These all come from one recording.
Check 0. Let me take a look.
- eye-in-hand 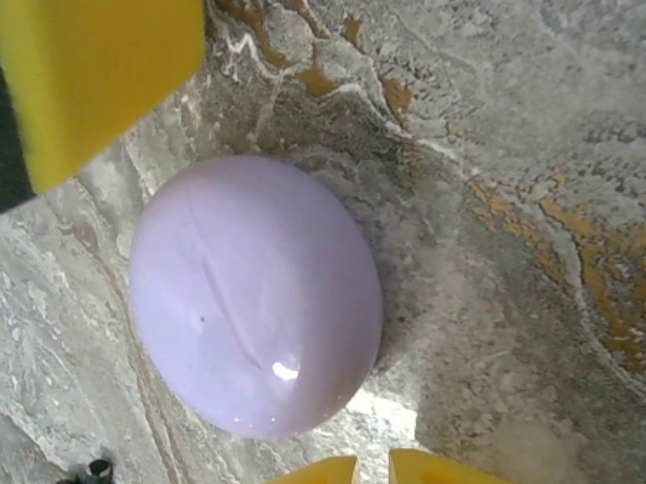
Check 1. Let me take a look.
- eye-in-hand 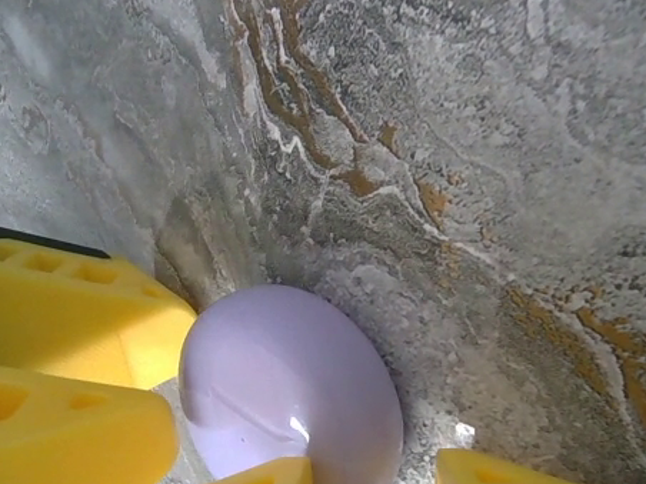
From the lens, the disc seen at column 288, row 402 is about 9.4 centimetres away.
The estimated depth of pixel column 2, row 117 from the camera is 21.6 centimetres.
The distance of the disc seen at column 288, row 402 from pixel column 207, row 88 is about 6.8 centimetres.
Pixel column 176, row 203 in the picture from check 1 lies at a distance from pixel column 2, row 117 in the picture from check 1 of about 11.6 centimetres.
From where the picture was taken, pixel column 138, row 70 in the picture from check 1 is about 14.1 centimetres away.
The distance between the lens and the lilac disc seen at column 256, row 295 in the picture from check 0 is 9.5 centimetres.
